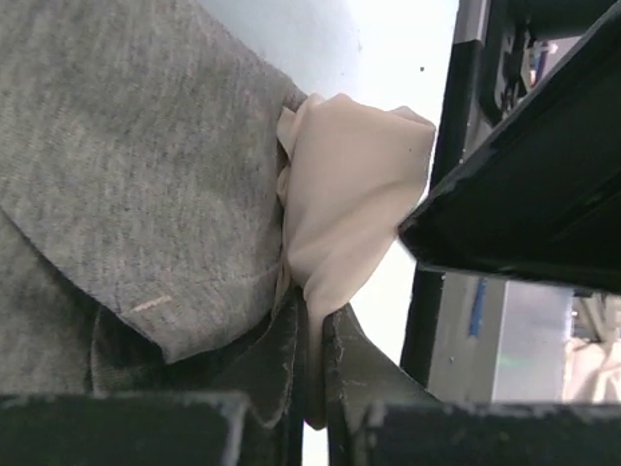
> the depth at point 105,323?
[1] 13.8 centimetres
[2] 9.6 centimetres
[2] 9.6 centimetres
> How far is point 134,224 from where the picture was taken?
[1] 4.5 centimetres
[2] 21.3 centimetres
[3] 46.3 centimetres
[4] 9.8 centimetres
[4] 9.8 centimetres
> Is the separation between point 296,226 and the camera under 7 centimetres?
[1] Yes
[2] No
[2] No
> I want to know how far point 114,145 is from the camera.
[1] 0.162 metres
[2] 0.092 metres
[2] 0.092 metres
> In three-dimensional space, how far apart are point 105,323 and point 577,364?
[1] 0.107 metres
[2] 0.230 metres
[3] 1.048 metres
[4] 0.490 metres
[3] 1.048 metres
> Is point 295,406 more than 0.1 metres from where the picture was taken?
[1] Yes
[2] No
[2] No
